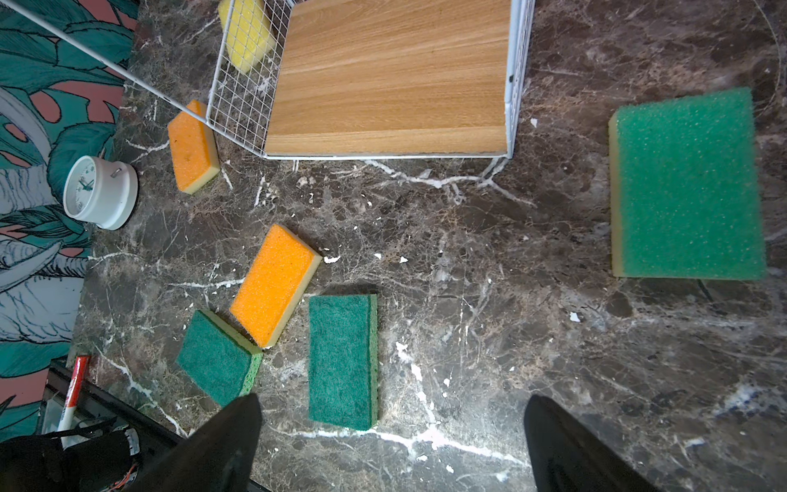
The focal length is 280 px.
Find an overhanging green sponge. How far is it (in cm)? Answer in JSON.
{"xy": [219, 357], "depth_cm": 33.4}
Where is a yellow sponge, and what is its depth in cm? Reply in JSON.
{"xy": [285, 263], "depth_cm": 31.2}
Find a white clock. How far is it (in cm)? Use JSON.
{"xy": [99, 192], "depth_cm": 44.1}
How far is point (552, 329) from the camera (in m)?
0.223
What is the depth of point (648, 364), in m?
0.197
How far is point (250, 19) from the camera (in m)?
0.383
